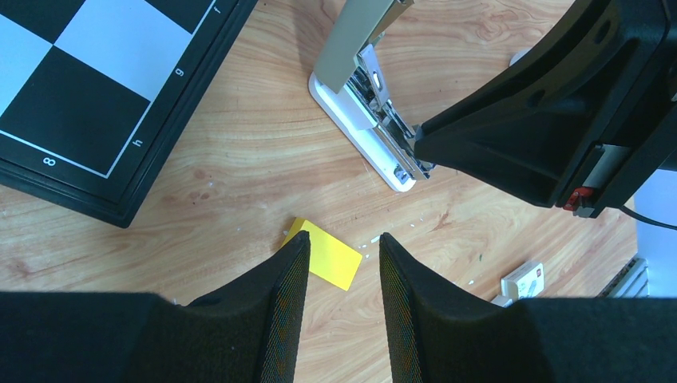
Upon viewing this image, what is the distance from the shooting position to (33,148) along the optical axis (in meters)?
0.121

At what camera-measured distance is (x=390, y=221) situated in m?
0.253

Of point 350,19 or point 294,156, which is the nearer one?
point 350,19

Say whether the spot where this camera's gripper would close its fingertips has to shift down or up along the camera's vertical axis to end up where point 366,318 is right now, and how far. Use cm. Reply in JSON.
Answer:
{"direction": "down", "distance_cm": 6.8}

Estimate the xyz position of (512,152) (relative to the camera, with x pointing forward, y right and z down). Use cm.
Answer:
(17.1, 8.3, -2.2)

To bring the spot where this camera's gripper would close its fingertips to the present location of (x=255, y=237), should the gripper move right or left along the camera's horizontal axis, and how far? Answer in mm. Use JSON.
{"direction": "left", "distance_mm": 49}

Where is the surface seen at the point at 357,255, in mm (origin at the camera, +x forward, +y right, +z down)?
(220, 8, 39)

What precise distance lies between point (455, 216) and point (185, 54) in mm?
236

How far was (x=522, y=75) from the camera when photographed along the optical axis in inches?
6.57

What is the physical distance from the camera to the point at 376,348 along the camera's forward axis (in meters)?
0.247

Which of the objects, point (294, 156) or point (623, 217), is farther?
point (623, 217)

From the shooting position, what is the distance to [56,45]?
124mm

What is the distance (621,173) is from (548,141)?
0.031 meters

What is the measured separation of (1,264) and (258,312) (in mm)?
135

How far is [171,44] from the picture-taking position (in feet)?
0.481

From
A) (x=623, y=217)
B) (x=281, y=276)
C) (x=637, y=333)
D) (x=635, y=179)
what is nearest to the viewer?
(x=637, y=333)

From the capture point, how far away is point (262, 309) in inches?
2.67

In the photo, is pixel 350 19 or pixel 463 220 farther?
pixel 463 220

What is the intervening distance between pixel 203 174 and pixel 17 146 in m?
0.071

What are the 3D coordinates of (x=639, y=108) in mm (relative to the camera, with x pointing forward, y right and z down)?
(123, 107, -32)

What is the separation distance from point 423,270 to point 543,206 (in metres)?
0.113

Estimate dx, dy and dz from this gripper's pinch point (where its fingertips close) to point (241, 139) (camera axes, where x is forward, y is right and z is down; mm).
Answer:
(37, -55, -49)

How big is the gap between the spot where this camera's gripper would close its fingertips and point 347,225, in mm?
81

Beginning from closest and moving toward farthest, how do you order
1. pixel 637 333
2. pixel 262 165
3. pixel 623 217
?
pixel 637 333
pixel 262 165
pixel 623 217

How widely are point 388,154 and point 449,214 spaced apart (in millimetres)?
95

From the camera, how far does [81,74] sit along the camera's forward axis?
0.422 ft

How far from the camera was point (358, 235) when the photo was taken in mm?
235
